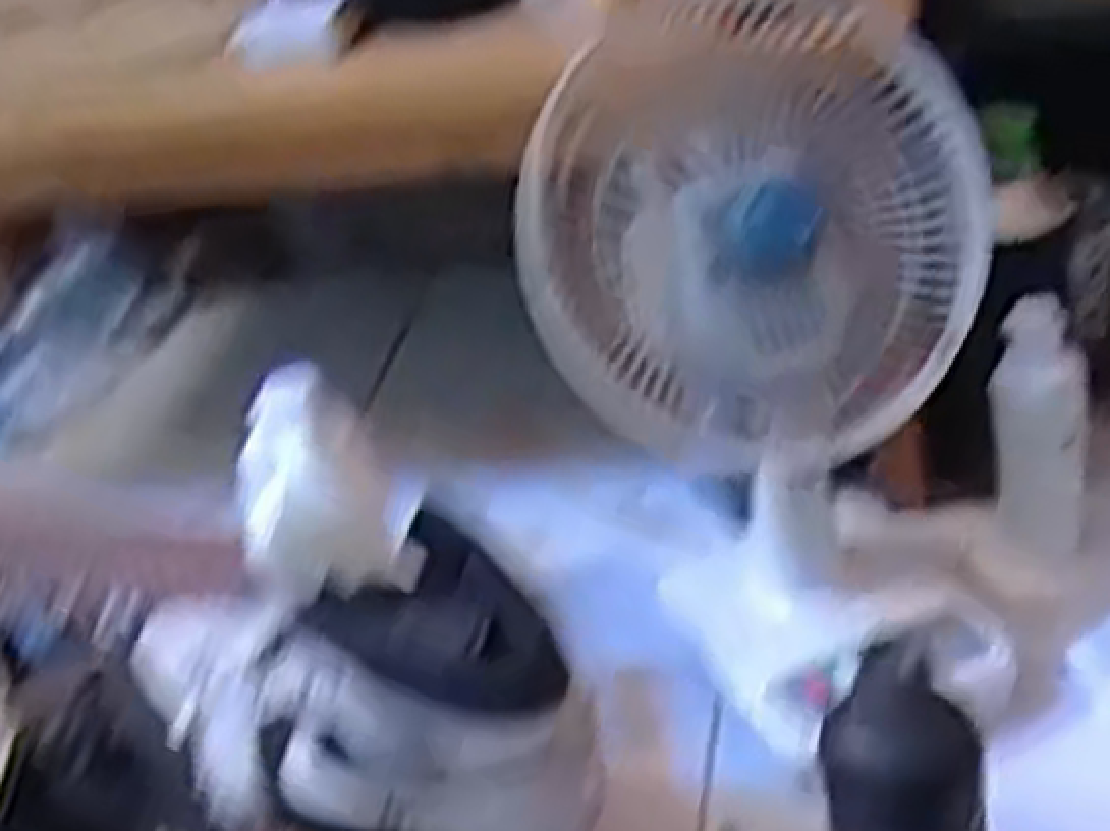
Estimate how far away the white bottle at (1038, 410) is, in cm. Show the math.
Opposite edges: (1045, 293), (1045, 559)
Actual size ~ 14.8 cm
Apparent size = 559 - 293 = 266 px
Focal length ~ 1570 px
Distance from the camera = focal length * actual size / apparent size = 1570 * 14.8 / 266 = 87.4 cm
